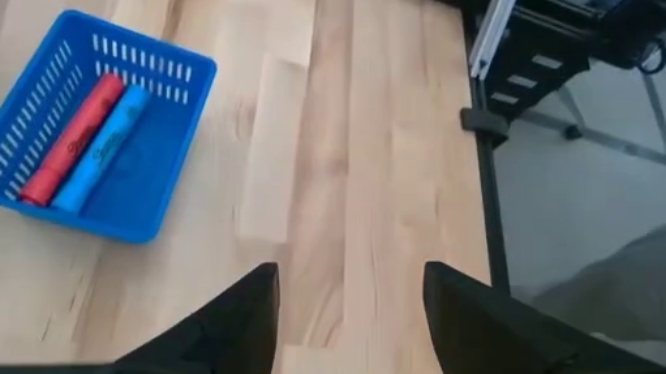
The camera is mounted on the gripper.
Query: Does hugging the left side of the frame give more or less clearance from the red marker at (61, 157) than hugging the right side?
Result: less
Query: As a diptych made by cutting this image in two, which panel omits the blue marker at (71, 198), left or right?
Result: right
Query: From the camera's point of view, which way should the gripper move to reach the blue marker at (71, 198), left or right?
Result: left
